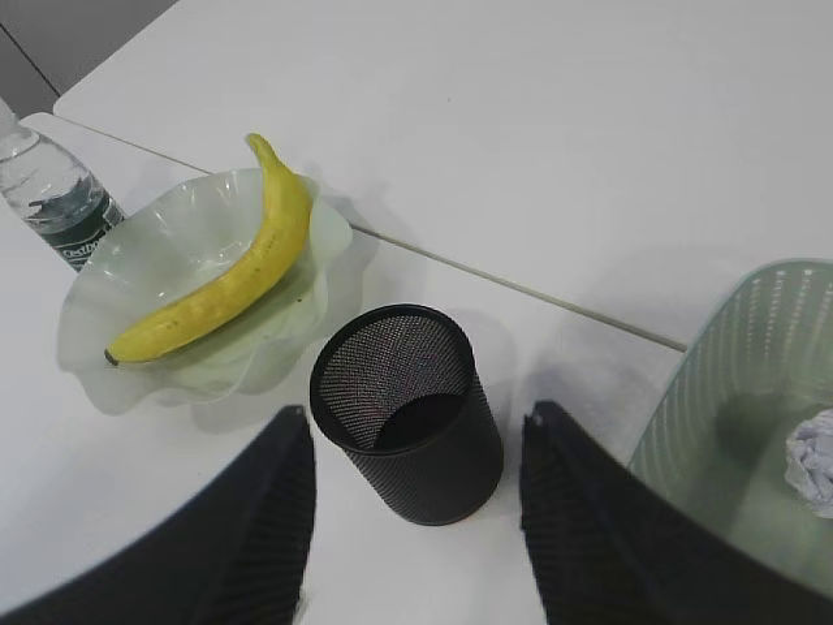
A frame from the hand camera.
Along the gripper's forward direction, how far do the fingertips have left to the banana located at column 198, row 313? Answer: 12.6 inches
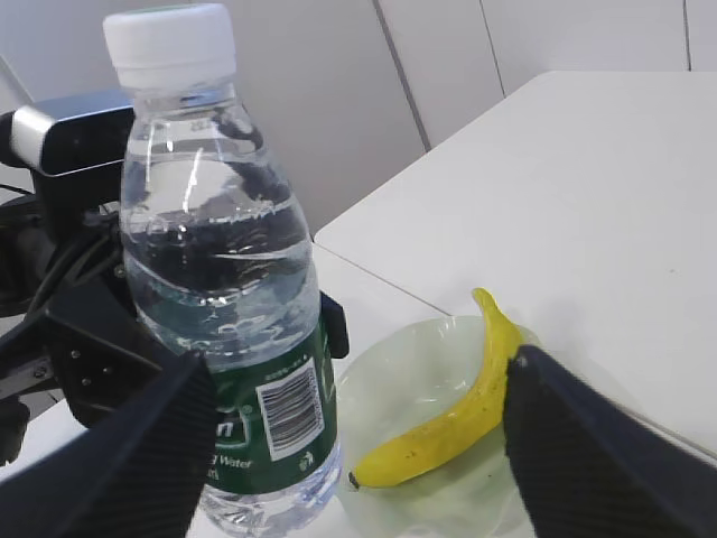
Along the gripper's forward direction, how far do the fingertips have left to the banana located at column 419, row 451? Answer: 9.4 inches
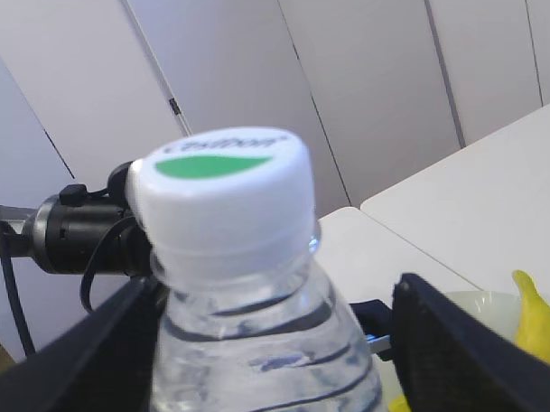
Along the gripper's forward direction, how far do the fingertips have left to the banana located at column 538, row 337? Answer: 8.9 inches
